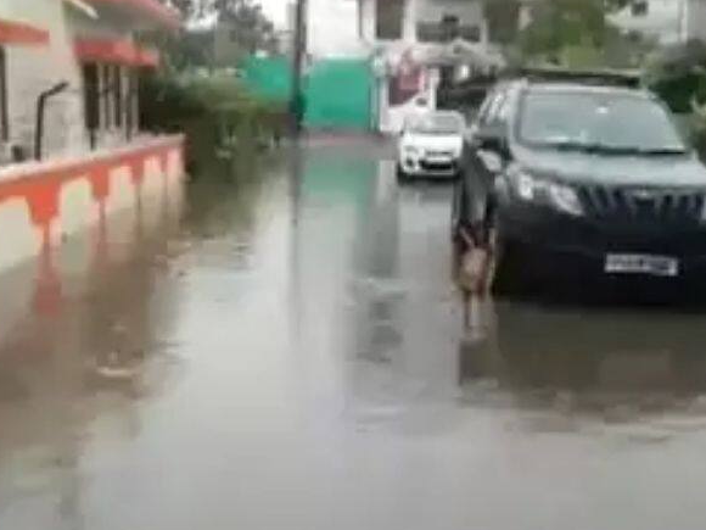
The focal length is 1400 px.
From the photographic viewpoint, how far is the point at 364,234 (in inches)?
607

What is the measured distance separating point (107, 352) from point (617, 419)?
3.15 m

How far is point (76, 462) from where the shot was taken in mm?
6057

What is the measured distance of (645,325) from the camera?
31.6 ft

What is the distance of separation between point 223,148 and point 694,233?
2077 cm

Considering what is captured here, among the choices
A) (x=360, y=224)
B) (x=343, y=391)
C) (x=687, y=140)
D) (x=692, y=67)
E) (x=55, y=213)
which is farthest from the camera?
(x=692, y=67)

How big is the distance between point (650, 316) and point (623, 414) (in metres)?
3.07

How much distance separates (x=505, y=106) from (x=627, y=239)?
8.12ft

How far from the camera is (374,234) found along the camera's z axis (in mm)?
15495

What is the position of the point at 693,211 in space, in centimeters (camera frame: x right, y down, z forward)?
(241, -38, 984)

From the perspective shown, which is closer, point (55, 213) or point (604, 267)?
point (604, 267)

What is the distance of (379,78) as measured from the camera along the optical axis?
151 ft

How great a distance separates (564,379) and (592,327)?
171cm

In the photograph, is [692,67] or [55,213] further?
[692,67]

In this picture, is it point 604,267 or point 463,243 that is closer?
point 604,267

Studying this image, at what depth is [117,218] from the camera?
54.2ft

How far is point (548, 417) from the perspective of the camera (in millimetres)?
6983

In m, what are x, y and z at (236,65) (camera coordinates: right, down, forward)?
(-3.93, -6.75, 47.24)

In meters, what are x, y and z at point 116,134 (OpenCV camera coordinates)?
(-4.30, -2.37, 25.41)

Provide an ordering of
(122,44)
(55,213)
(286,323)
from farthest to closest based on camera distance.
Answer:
(122,44) > (55,213) > (286,323)

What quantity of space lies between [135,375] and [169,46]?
29.7m

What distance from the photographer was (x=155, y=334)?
9010mm

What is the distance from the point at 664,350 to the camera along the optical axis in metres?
8.82
